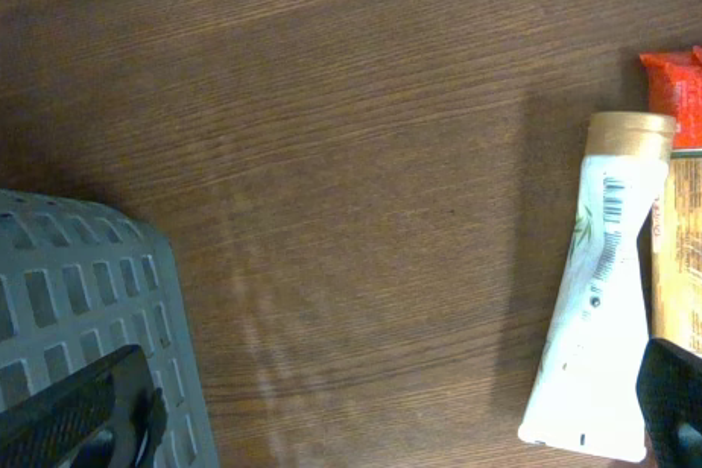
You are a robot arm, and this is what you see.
Relative to the gripper's current aim, how far over and up or down is the white tube located at (584, 417), in millimetres? Roughly is fine. Format: JSON Positive means left and down.
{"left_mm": -117, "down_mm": 188}

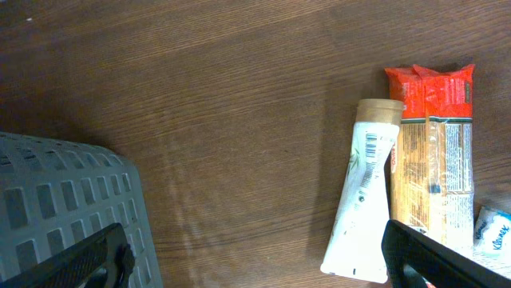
Relative to the gripper's current aim, how far over and up or down is the white tube located at (354, 260), in millimetres? Roughly is fine. Format: JSON Use signs: + is left and down.
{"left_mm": -117, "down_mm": 188}

